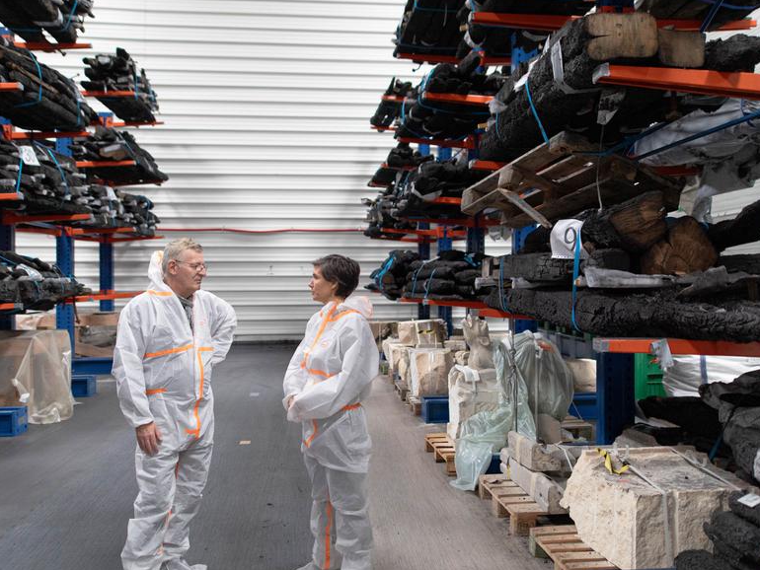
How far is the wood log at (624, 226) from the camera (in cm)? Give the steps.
Endpoints: (583, 241), (667, 208)
Physical size ≈ 41.4 cm
Apparent size = √((667 − 583)² + (241 − 208)²) = 90 px
Focal length ≈ 600 px
Depth = focal length × physical size ÷ apparent size = 600 × 41.4 ÷ 90 = 276.0 cm
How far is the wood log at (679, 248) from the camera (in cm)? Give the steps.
Endpoints: (642, 254), (718, 254)
Physical size ≈ 35.5 cm
Apparent size = 718 − 642 = 76 px
Depth = focal length × physical size ÷ apparent size = 600 × 35.5 ÷ 76 = 280.3 cm
